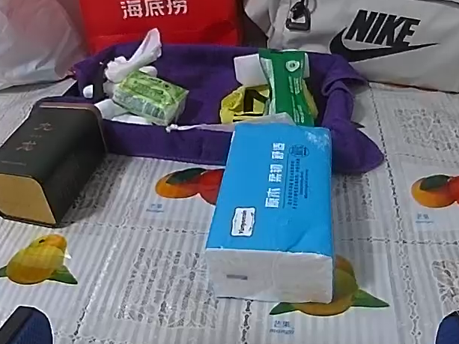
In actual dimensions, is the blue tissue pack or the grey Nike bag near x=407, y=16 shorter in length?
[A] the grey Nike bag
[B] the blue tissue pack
B
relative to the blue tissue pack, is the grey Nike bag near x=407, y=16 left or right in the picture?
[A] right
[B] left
A
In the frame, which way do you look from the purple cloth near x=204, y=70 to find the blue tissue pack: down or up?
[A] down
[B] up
A
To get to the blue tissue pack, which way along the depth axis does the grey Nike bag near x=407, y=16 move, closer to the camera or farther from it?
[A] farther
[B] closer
B
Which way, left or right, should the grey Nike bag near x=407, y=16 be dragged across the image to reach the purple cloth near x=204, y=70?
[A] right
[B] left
B
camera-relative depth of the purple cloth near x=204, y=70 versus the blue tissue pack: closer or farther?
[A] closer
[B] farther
B
